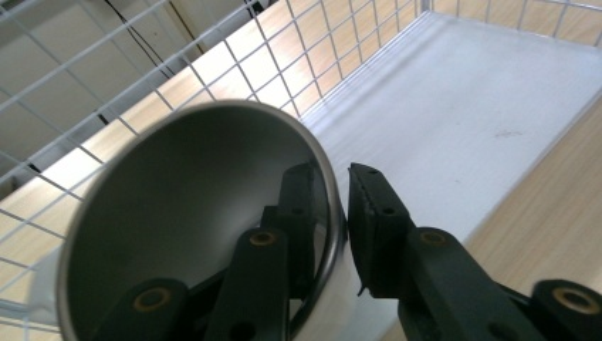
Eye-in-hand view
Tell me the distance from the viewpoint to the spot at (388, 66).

About 0.258 metres from the camera.

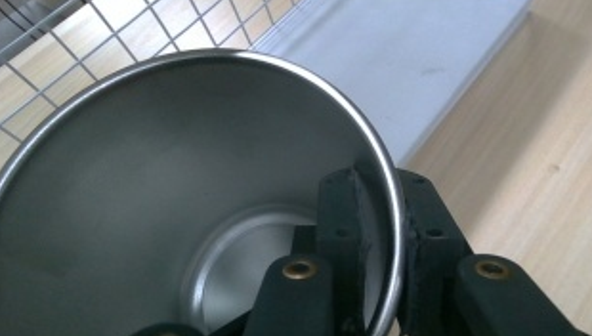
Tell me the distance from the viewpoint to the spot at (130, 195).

About 0.149 metres from the camera.

